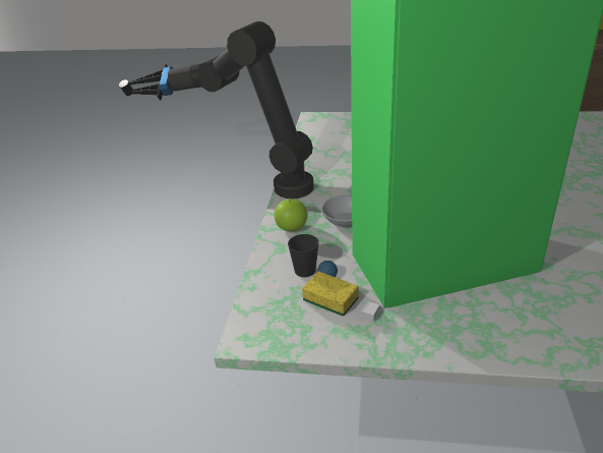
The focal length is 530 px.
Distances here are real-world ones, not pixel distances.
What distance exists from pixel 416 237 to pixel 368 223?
11.1cm

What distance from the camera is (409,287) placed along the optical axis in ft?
3.440

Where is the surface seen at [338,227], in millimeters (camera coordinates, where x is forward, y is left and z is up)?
(1313, -90, -2)

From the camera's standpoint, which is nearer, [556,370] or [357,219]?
[556,370]

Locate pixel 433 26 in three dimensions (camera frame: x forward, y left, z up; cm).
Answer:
(77.9, -19.4, 29.2)

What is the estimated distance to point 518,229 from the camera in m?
1.044

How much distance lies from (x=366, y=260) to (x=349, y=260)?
0.087 m

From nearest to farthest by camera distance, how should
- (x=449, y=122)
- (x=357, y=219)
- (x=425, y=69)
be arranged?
(x=425, y=69) → (x=449, y=122) → (x=357, y=219)

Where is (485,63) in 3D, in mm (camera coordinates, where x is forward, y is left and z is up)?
(833, -289, 255)

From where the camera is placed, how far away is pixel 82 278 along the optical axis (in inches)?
95.29

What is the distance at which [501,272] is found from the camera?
1.096 m

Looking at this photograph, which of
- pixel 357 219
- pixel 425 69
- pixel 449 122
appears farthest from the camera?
pixel 357 219

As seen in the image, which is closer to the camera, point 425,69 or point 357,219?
point 425,69

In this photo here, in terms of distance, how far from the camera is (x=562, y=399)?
1.735 metres

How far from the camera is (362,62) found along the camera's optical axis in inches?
36.20

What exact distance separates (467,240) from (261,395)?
1.067 meters

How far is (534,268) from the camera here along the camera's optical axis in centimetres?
111.6

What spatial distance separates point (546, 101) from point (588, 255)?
0.438m

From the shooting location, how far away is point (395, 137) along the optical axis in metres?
0.861

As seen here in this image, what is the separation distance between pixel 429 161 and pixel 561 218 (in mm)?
575

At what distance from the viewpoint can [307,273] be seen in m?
1.152

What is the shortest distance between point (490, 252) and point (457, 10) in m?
0.487
